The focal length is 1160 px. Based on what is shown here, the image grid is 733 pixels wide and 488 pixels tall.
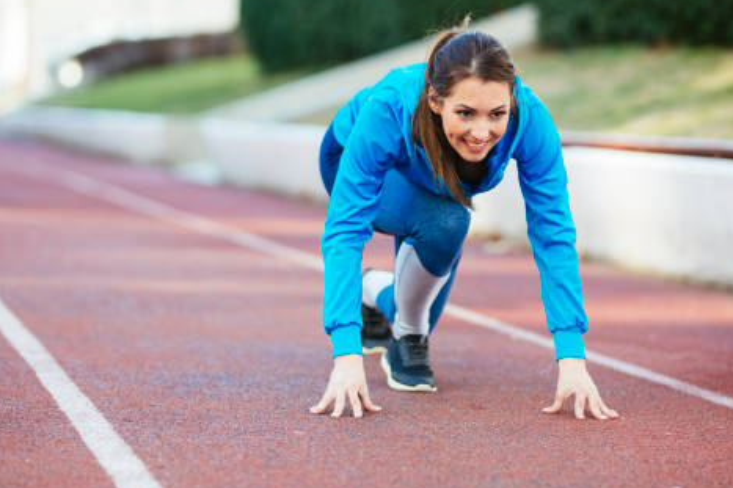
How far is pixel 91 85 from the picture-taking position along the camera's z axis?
43398mm

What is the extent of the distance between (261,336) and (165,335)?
0.55 metres

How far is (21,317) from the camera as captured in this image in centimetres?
714

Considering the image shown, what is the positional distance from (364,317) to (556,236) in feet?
6.11

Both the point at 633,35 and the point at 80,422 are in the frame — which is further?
the point at 633,35

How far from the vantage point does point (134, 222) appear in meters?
12.9

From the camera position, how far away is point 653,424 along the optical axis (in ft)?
16.2

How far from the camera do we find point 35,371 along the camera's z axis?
18.6ft

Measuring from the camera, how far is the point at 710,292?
8716 mm

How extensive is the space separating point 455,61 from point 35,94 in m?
48.5

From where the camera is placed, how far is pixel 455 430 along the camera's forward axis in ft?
15.5

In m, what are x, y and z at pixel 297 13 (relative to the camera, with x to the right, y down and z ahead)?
(-1.60, -5.34, 26.79)

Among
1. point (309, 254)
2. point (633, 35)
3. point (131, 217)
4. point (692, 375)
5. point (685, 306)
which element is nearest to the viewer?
point (692, 375)

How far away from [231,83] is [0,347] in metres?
25.1

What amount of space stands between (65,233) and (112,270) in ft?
8.57

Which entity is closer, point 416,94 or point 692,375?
point 416,94

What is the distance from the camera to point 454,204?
504 centimetres

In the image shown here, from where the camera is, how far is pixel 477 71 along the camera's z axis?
4254mm

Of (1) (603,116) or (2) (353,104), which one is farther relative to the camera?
(1) (603,116)

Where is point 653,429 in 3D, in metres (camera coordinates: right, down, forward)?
(1.20, 0.77, 4.86)

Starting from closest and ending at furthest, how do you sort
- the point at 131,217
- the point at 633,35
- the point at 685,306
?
1. the point at 685,306
2. the point at 131,217
3. the point at 633,35

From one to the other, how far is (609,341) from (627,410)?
5.77 ft

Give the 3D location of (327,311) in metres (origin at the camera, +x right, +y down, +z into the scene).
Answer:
(-0.15, 0.26, 4.55)
